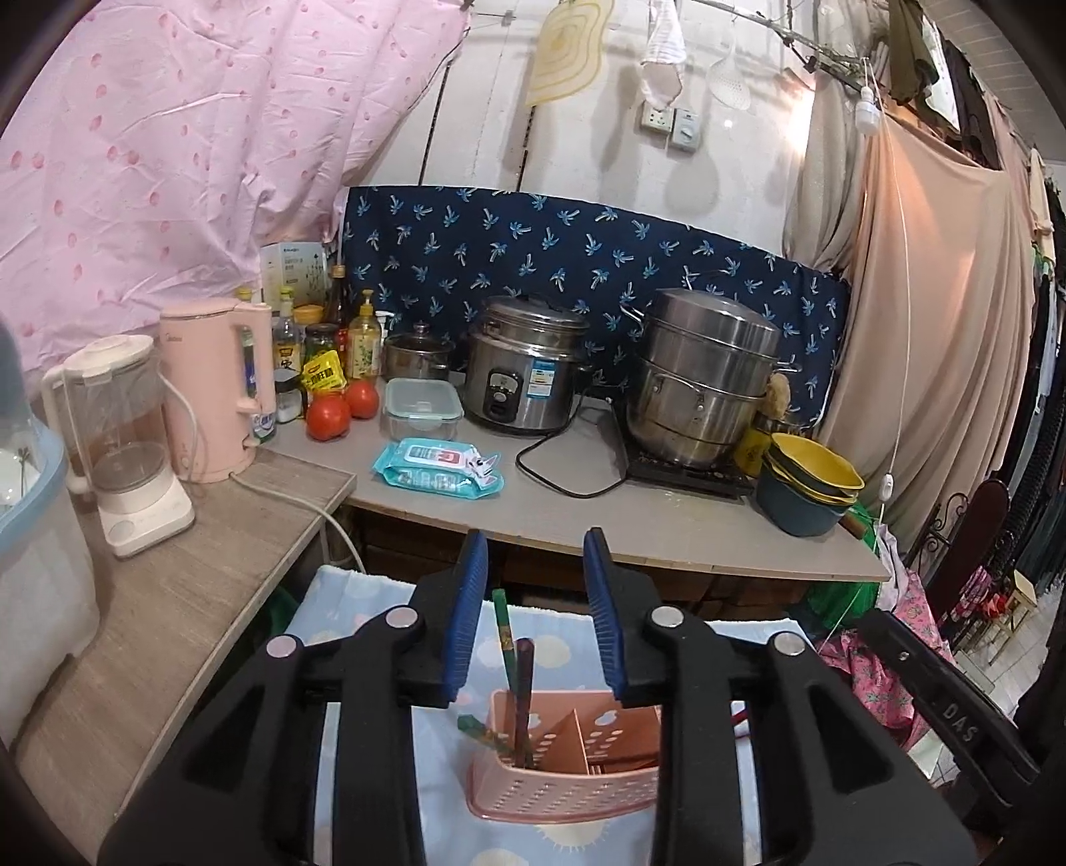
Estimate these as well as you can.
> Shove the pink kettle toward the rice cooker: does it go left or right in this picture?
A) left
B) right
B) right
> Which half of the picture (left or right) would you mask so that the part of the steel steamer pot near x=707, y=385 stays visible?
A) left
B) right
A) left
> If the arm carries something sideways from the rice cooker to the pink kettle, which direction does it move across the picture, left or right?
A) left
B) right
A) left
